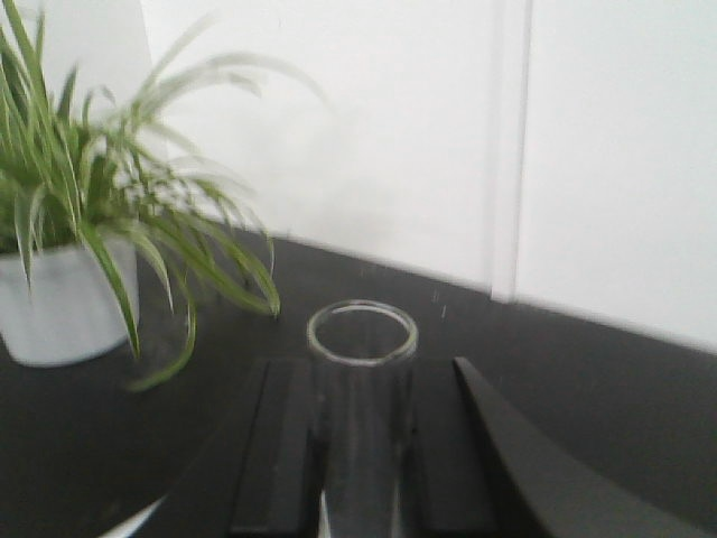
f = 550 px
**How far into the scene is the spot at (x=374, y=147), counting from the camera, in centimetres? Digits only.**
76.3

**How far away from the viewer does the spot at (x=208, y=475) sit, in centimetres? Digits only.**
7.7

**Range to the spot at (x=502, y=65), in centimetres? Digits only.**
61.5

